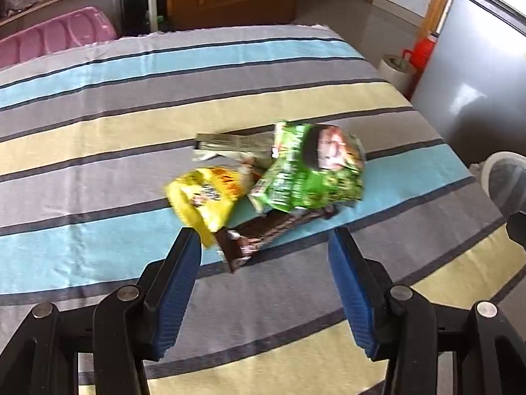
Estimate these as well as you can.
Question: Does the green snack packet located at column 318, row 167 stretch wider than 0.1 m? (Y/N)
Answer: N

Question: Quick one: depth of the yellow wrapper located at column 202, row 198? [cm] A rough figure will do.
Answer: 18 cm

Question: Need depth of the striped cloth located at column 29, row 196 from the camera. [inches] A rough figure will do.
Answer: 7 in

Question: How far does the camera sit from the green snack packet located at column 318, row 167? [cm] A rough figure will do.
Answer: 18 cm

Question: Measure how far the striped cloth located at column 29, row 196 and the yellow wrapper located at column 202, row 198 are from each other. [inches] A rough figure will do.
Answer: 5 in

